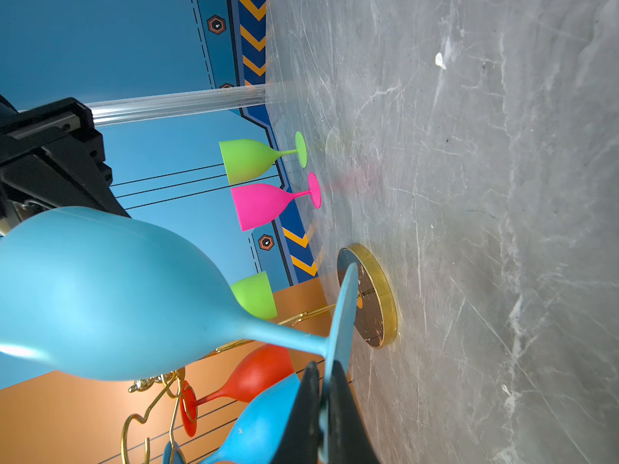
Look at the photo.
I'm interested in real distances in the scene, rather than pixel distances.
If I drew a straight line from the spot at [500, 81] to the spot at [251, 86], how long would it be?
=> Just about 33.3 inches.
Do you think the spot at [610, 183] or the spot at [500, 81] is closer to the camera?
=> the spot at [610, 183]
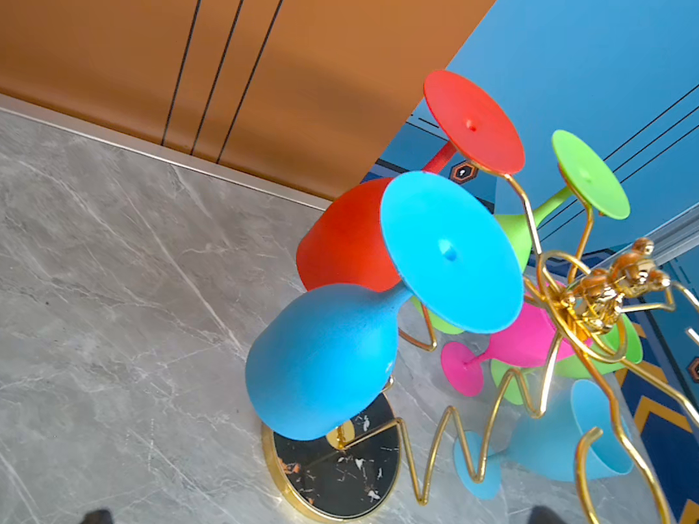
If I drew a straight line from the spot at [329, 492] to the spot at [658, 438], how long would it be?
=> Just about 27.6 inches.
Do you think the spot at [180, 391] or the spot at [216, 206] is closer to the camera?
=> the spot at [180, 391]
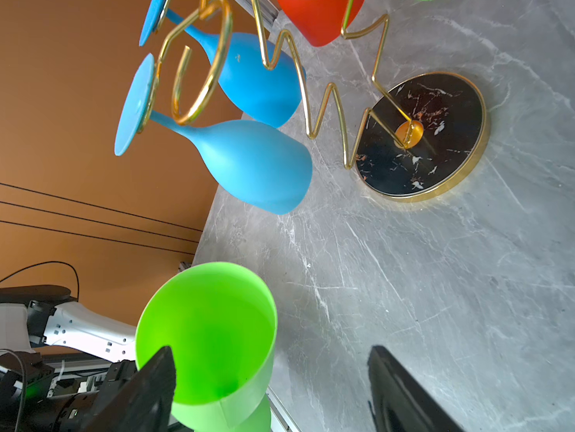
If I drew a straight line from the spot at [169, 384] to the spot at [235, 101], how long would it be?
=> Just about 11.0 inches.
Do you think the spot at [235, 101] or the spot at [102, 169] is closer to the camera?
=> the spot at [235, 101]
